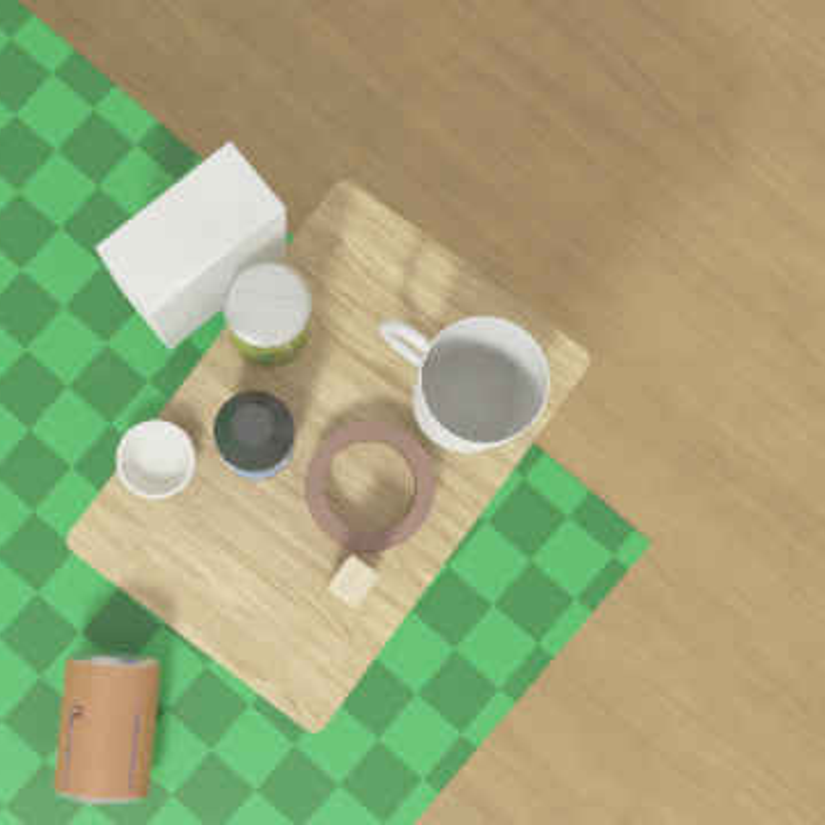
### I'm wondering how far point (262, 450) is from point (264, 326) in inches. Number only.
4

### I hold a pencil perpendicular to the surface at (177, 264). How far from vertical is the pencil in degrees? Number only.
0

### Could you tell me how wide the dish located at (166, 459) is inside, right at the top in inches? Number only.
2

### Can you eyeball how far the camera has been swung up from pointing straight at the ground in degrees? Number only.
8

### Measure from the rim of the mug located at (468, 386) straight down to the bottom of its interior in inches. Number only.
5

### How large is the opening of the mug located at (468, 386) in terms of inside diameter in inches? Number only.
4

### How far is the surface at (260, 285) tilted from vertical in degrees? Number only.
90

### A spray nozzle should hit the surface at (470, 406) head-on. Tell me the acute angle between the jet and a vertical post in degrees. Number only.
0

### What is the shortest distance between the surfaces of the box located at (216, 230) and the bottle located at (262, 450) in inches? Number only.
3

